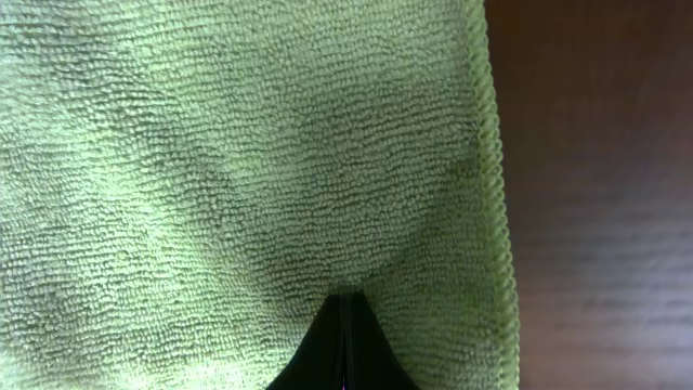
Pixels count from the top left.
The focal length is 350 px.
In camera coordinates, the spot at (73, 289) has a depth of 4 inches.
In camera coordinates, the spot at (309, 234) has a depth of 4 inches.
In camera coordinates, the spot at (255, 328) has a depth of 4 inches.
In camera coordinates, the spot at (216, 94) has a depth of 3 inches.
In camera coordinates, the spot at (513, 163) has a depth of 3 inches.
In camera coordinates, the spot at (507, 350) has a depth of 4 inches.
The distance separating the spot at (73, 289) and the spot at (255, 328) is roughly 2 inches.
